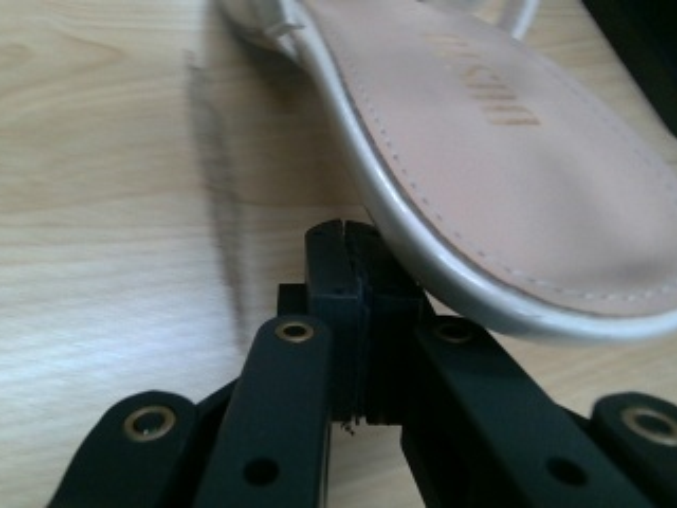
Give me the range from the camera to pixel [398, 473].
About 10.6 centimeters

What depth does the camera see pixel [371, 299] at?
About 8.1 centimeters

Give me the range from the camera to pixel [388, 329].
About 8.2 centimeters

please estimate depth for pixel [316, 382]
About 6.3 centimeters

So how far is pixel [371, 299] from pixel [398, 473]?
About 5.0 centimeters

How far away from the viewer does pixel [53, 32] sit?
About 12.4 centimeters

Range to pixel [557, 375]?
About 12.9 centimeters

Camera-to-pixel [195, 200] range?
About 11.7 centimeters

